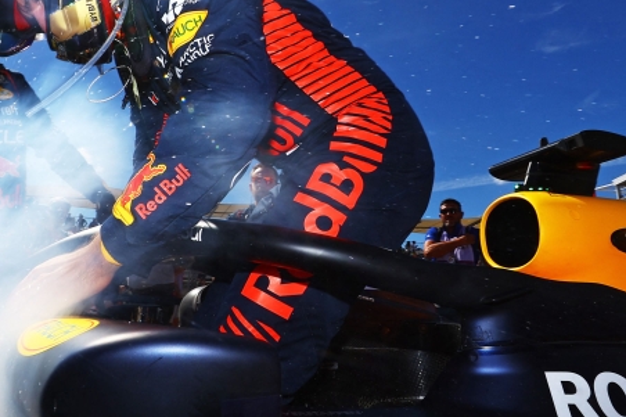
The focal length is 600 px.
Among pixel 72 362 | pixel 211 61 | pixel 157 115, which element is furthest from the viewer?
pixel 157 115

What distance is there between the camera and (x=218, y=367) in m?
0.71

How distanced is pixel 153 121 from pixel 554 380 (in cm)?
168

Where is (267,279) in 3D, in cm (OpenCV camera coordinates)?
(-13, 19, 167)

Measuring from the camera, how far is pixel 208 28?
1.62 meters

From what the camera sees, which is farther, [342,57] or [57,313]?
[342,57]

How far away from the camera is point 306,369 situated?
1740 mm

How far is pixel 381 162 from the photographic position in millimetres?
1813

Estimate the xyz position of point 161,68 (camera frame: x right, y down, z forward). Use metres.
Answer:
(-0.53, -0.49, 1.99)

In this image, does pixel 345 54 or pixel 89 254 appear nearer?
pixel 89 254

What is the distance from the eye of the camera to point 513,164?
1821mm

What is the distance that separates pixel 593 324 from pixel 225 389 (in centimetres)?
82

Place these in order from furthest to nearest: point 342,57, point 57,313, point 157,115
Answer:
point 157,115
point 342,57
point 57,313

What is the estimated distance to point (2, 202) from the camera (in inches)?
128

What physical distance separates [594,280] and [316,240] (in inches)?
34.8

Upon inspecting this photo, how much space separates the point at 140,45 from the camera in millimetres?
1987

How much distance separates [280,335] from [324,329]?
0.47 ft

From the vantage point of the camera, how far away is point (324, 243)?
103 cm

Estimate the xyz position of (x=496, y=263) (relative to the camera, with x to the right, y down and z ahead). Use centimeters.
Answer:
(51, 15, 177)

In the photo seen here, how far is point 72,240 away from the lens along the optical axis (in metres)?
1.43

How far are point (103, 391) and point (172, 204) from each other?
0.73 m

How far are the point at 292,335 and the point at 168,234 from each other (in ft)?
1.82

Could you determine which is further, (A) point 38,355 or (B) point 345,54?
(B) point 345,54
